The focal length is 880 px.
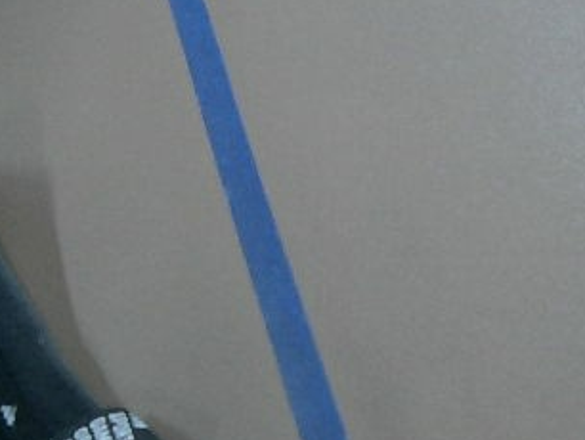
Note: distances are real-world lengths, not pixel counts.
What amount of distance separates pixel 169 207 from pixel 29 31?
89mm

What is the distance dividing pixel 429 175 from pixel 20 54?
0.143 metres

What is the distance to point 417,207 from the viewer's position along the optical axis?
20.3 centimetres

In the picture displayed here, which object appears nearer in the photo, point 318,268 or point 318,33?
point 318,268

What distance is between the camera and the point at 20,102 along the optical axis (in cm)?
27.4

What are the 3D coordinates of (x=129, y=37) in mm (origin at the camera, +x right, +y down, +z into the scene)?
(-46, -52, 267)

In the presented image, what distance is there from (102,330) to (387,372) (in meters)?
0.077

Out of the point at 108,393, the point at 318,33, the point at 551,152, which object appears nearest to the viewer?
the point at 551,152

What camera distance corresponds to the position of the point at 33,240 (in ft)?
0.817

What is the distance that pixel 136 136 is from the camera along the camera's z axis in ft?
0.817

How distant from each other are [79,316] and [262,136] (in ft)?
0.214

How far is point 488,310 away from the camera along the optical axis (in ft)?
0.605

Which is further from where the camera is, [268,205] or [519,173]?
[268,205]

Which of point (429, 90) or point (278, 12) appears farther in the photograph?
point (278, 12)

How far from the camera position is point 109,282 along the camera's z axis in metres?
0.231

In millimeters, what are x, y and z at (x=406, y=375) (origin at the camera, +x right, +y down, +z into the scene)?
(24, 33, 186)

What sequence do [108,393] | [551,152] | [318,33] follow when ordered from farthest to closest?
[318,33]
[108,393]
[551,152]

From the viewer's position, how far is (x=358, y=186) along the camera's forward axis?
8.35 inches

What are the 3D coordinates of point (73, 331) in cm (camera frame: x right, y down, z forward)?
(-5.5, 2.9, 22.9)

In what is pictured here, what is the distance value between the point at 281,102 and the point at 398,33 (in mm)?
34

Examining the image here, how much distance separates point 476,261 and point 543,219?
1.7cm

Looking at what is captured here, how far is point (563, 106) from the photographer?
0.199m

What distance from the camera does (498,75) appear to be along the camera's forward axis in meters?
0.210
